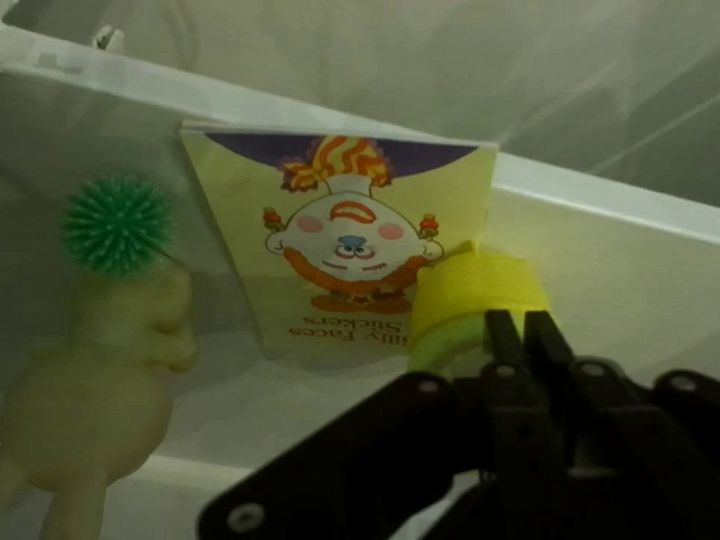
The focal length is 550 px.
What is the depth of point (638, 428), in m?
0.098
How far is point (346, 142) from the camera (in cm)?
17.7
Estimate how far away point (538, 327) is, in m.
0.157
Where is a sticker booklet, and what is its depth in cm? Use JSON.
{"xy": [344, 208], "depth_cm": 20.3}
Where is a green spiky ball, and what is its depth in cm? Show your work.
Position in the image: (117, 226)
Endpoints: (117, 175), (117, 277)
Size in pixels = 277 − 175 = 102 px
Real size ≈ 3.6 cm
Depth = focal length × real size / size in pixels = 550 × 3.6 / 102 = 19.4 cm
